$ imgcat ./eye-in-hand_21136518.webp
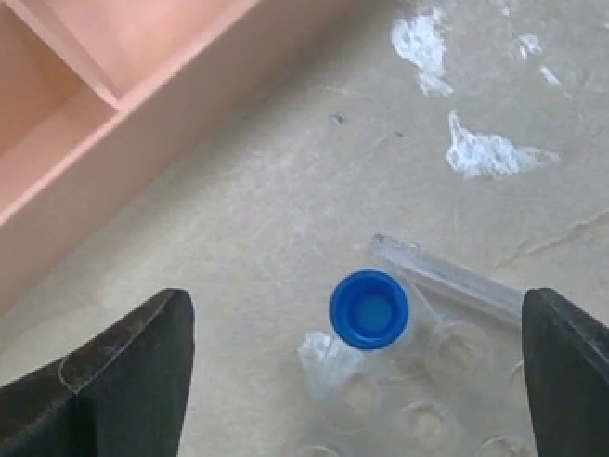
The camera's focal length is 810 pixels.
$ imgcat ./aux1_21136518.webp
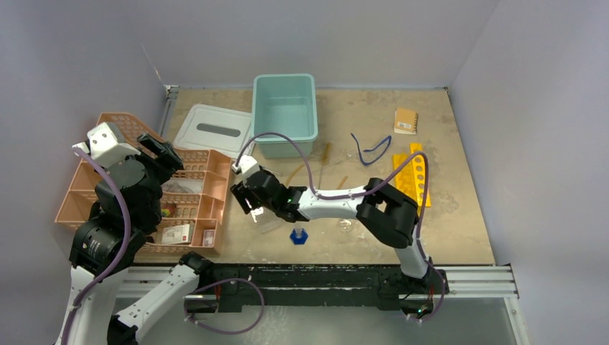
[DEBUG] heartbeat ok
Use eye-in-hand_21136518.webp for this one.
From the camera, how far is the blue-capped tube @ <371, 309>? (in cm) 12.9 cm.
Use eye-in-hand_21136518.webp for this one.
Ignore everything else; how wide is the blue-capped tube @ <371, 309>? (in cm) 1.3 cm.
